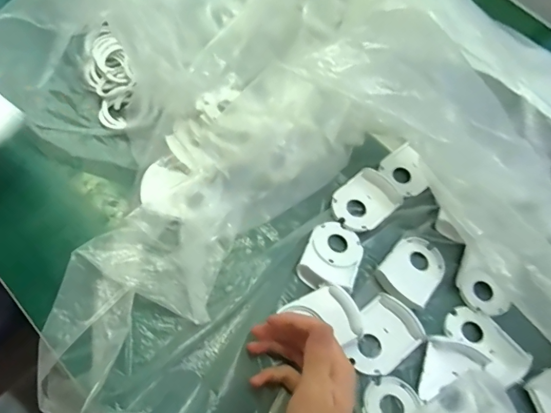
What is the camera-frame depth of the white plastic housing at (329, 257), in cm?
41.7
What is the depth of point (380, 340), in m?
0.385
